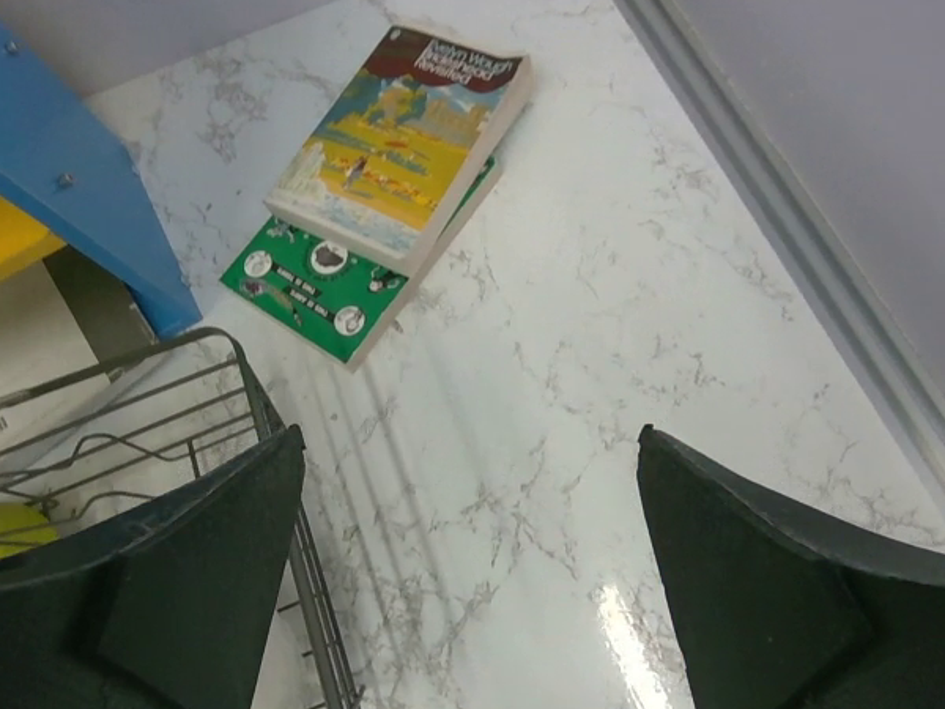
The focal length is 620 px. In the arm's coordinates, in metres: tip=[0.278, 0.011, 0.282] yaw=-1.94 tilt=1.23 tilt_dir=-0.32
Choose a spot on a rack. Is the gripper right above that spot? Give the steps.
Rack: pixel (183, 405)
Spot straight below the gripper: (530, 535)
Gap right in the picture ≈ -0.254 m
Gap up in the picture ≈ 0.097 m
Picture right, in the arm's axes = (cos(yaw), sin(yaw)) = (cos(-1.94), sin(-1.94)) = (-0.361, -0.933)
Picture up, in the arm's axes = (-sin(yaw), cos(yaw)) = (0.933, -0.361)
Move = gap right × picture right + gap up × picture up = -0.254 × (-0.361, -0.933) + 0.097 × (0.933, -0.361) = (0.182, 0.202) m
Target = tip + move = (0.278, 0.011) + (0.182, 0.202) = (0.460, 0.213) m
Distance to move = √(0.182² + 0.202²) = 0.272 m
Lined up (within 0.02 m)? 0.272 ≥ 0.02, so no
